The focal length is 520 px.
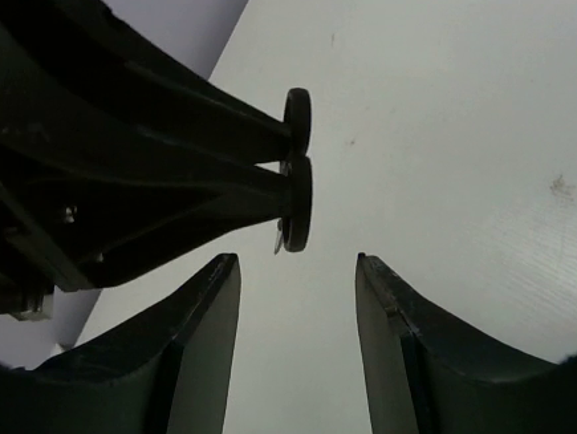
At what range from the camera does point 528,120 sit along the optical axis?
0.376 meters

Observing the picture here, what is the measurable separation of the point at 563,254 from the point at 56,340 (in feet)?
2.194

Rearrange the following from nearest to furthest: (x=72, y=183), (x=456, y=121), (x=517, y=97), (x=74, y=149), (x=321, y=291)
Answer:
(x=74, y=149)
(x=72, y=183)
(x=517, y=97)
(x=456, y=121)
(x=321, y=291)

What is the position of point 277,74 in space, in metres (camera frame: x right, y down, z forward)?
(-0.012, -0.163, 0.593)

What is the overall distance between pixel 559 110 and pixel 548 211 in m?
0.075

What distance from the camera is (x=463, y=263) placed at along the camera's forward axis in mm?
381

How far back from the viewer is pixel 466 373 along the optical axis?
64 mm

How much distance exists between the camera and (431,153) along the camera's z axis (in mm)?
424

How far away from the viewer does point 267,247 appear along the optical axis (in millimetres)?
523

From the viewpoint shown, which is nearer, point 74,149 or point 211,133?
point 74,149

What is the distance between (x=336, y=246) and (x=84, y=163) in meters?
0.360

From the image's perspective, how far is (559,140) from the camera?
357 mm

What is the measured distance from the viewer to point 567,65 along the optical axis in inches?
14.47

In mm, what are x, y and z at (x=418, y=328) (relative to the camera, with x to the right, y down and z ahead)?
(22, 19, 89)

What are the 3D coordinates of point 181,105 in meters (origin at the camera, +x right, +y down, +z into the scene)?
(-0.033, -0.035, 0.162)

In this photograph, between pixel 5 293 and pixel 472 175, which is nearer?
pixel 5 293

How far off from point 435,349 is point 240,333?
0.452 metres

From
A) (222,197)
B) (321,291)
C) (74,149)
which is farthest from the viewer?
(321,291)

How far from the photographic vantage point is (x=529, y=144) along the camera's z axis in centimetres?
37.0

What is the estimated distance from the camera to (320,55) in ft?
1.811

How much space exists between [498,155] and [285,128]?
255mm

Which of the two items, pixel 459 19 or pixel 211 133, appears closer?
pixel 211 133

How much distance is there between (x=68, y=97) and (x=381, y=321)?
0.085 m
